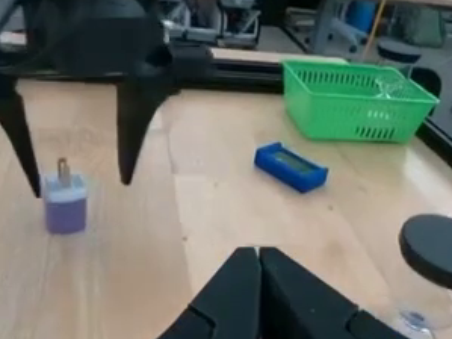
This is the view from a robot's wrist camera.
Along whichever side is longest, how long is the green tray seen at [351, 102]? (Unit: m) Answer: Estimated 0.157m.
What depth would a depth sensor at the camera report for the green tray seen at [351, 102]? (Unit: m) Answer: The camera is 0.513m from the green tray seen at [351, 102].
